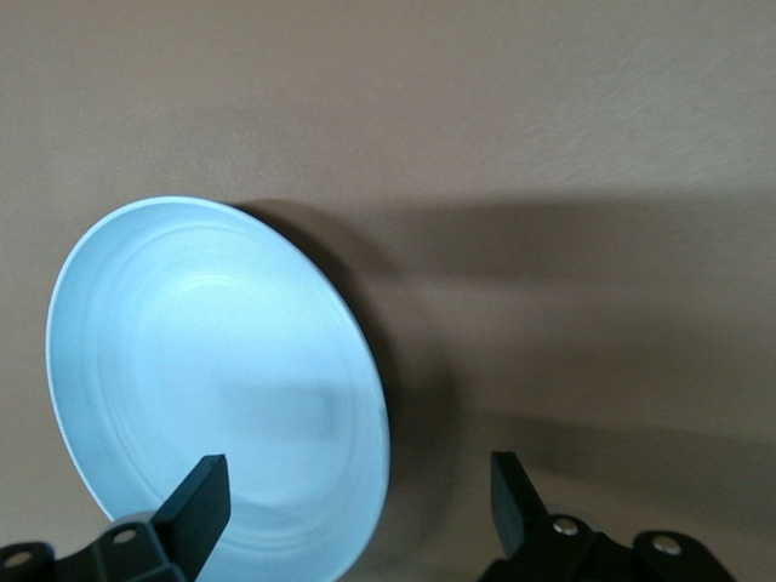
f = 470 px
1. Before grasping the blue plate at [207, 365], what lateral and vertical alignment move is needed?
left 3.3 inches, up 0.5 inches
2. find the forward offset of the blue plate from the fingertips along the gripper's axis
3.3 inches
